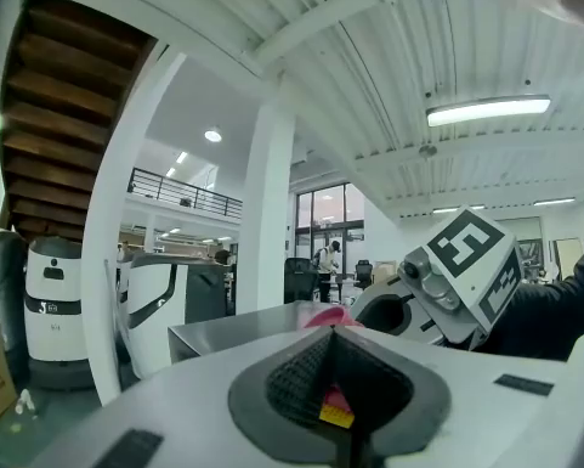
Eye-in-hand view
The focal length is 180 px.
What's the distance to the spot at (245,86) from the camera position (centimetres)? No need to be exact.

Roughly 130 centimetres.

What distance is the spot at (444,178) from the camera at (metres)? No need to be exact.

Roughly 2.60 metres.

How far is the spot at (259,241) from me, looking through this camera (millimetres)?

Around 1156 millimetres.

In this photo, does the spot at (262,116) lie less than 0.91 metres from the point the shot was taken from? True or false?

false

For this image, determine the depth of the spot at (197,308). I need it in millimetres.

I'd say 1261 millimetres.

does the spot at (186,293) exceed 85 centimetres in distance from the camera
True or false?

true

